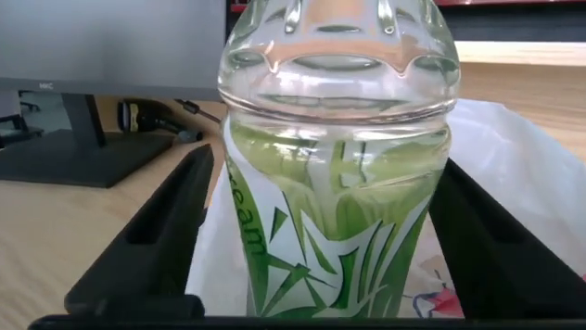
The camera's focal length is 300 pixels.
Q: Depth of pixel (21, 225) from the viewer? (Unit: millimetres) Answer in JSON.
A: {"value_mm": 311}
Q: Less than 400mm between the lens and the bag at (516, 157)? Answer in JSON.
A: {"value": true}
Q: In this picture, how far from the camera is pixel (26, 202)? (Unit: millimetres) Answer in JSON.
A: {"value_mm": 352}
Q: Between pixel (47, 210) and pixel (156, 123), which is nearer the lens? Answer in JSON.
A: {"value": "pixel (47, 210)"}
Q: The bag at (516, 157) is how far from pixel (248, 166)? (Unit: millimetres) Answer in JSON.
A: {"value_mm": 201}
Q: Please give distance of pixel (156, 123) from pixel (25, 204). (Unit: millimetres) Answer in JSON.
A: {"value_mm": 260}
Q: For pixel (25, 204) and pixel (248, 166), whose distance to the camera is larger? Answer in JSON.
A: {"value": "pixel (25, 204)"}
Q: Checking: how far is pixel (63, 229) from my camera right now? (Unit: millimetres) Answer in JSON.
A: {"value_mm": 306}
